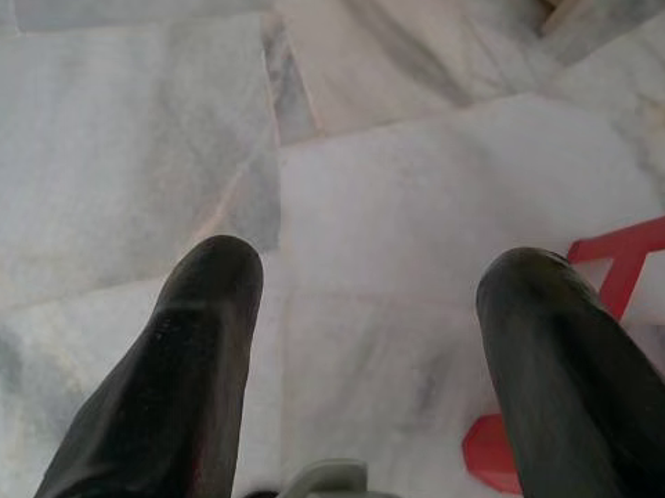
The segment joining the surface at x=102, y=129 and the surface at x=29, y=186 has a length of 0.104 m.
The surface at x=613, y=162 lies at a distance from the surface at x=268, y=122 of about 0.499 m.
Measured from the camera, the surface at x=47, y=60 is 0.672 m away.
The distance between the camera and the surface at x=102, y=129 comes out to 0.659 m.
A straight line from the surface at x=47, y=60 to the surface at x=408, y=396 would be 0.581 m long.
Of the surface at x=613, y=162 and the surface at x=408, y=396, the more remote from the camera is the surface at x=613, y=162.
